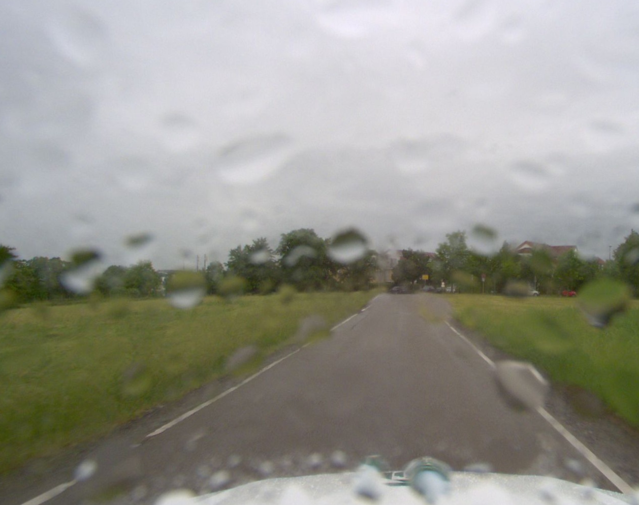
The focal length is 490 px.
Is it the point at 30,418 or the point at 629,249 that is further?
the point at 629,249

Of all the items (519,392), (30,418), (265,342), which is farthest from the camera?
(265,342)

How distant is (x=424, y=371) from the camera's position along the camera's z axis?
27.8ft

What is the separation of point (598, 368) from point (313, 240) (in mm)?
72981

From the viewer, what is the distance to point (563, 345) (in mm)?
9113

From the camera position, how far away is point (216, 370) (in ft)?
30.5

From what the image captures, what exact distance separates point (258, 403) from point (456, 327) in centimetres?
1269

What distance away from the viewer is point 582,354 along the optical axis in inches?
316

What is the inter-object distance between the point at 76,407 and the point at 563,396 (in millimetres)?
6164

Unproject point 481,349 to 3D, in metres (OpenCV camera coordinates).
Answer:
(4.06, 2.37, 11.65)

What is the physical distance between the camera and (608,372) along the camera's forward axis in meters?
6.55

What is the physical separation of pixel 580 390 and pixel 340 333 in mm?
10194

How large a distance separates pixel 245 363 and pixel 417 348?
4.06 m

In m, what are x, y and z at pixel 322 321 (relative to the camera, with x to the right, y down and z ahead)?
(0.23, 2.73, 19.82)

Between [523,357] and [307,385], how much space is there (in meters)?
4.54

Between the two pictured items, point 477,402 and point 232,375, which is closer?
point 477,402

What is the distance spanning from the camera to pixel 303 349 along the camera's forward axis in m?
12.5

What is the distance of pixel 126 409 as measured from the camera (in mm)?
6488

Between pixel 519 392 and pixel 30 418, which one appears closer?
pixel 30 418

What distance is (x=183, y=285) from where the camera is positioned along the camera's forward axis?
78.4 meters

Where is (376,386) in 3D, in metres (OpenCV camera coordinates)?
(0.89, 2.01, 7.37)

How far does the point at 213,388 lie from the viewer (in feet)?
26.4

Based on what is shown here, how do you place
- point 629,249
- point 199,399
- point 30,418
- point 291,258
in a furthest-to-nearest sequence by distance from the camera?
1. point 291,258
2. point 629,249
3. point 199,399
4. point 30,418
